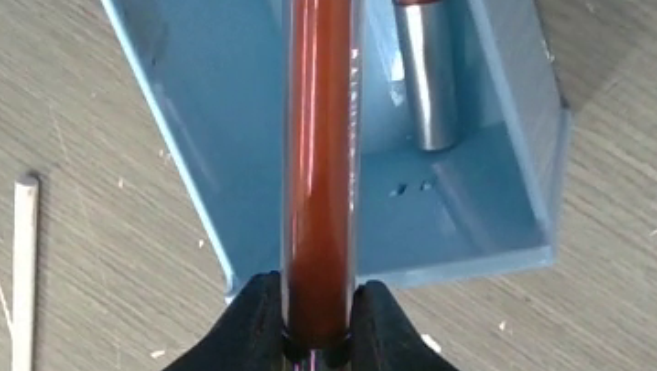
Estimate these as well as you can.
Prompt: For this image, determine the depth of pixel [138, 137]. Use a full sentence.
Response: From the lens, pixel [138, 137] is about 10.3 inches away.

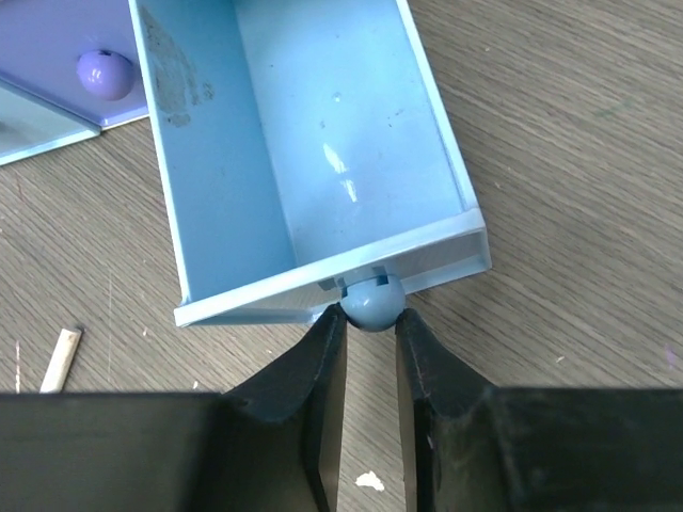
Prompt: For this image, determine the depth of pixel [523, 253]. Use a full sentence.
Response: From the lens, pixel [523, 253] is about 6.4 inches away.

